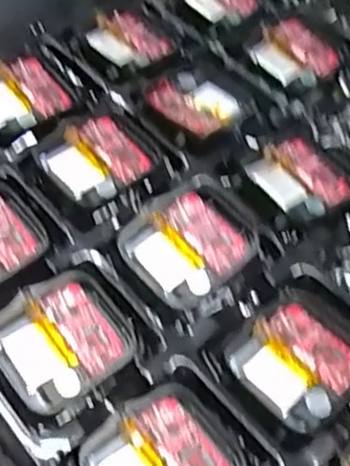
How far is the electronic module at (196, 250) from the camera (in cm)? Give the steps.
Endpoints: (145, 284), (239, 200)
Actual size ≈ 4.5 cm
Apparent size = √((239 - 145)² + (284 - 200)²) = 126 px
Focal length ≈ 680 px
Depth = focal length · actual size / apparent size = 680 · 4.5 / 126 = 24.3 cm
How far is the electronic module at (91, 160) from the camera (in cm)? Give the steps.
Endpoints: (58, 199), (156, 139)
Actual size ≈ 4.4 cm
Apparent size = √((156 - 58)² + (199 - 139)²) = 115 px
Depth = focal length · actual size / apparent size = 680 · 4.4 / 115 = 26.0 cm
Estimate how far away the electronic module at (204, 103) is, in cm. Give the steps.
Endpoints: (162, 75), (232, 128)
Actual size ≈ 3.7 cm
Apparent size = √((232 - 162)² + (128 - 75)²) = 88 px
Depth = focal length · actual size / apparent size = 680 · 3.7 / 88 = 28.6 cm
